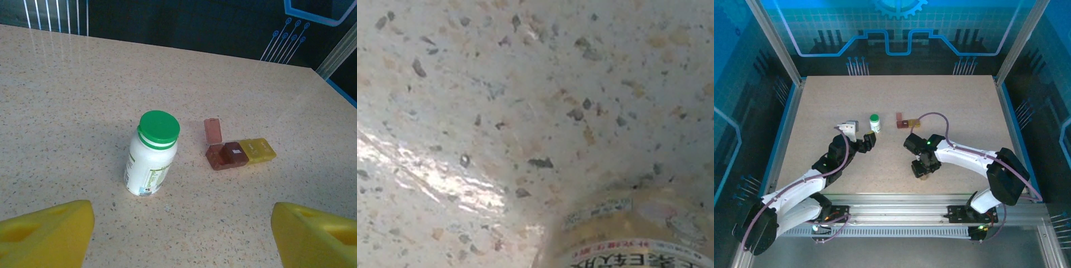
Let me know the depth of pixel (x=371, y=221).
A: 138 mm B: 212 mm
A
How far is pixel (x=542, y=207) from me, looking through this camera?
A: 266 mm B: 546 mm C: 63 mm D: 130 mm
D
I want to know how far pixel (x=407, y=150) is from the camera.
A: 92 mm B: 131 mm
B
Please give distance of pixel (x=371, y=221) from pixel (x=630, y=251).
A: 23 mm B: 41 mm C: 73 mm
C
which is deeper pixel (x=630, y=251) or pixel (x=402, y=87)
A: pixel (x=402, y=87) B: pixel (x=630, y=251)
A
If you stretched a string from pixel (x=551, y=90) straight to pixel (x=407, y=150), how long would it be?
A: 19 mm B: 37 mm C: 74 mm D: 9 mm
B
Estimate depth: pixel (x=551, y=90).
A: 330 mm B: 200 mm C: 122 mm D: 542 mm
C
